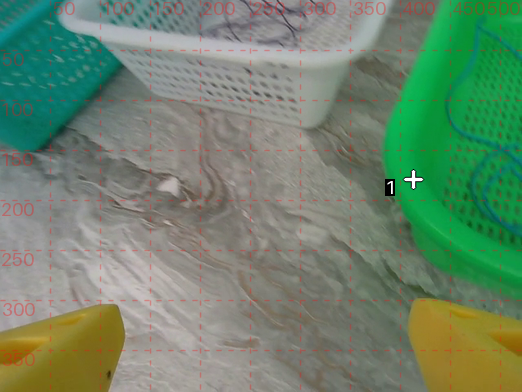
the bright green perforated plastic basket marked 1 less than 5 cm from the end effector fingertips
no
